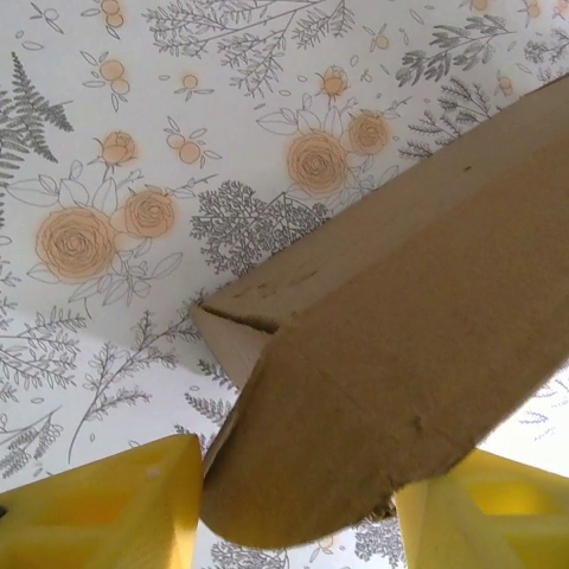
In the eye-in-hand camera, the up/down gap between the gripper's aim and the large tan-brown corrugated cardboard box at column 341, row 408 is 2.0 cm up.
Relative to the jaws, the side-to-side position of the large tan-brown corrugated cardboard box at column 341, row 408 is 0.7 cm right.
